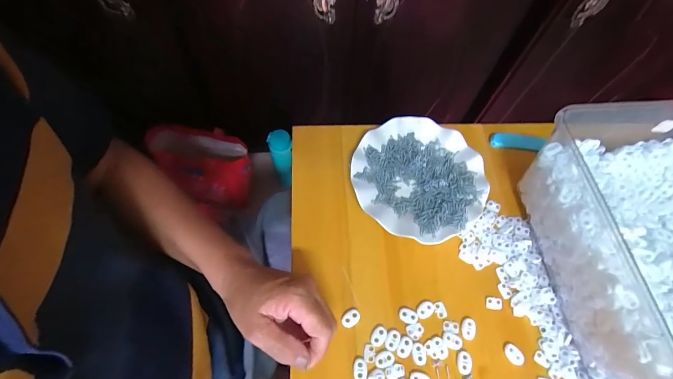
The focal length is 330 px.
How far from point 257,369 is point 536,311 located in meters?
0.356

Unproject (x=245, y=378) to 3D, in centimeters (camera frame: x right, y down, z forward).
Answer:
(-11.4, 23.7, 40.8)

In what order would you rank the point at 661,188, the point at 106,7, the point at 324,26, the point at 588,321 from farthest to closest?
the point at 324,26 > the point at 106,7 > the point at 661,188 > the point at 588,321

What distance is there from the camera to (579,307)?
36.0cm

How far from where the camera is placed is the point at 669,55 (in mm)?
660

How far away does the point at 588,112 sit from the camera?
0.355m

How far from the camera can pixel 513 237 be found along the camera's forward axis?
430 mm

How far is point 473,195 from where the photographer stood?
0.438 meters

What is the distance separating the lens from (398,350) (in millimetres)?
367

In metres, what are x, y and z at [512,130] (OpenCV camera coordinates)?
(0.277, -0.092, 0.511)

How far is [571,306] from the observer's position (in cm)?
37.4

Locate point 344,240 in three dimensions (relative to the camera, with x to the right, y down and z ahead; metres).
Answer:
(0.010, 0.065, 0.416)

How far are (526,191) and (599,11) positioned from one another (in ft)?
1.318

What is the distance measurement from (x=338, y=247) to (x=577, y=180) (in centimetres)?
28.5

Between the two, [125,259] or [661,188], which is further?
[661,188]

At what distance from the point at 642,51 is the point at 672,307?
1.907 feet

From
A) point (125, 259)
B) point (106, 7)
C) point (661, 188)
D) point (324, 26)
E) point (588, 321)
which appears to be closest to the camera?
point (125, 259)

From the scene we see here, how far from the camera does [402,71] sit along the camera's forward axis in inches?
31.25

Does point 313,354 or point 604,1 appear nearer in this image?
point 313,354

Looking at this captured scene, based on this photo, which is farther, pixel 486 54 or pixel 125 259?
pixel 486 54

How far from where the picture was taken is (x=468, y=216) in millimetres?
423

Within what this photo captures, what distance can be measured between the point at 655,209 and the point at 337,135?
417mm

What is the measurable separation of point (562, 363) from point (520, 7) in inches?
22.77
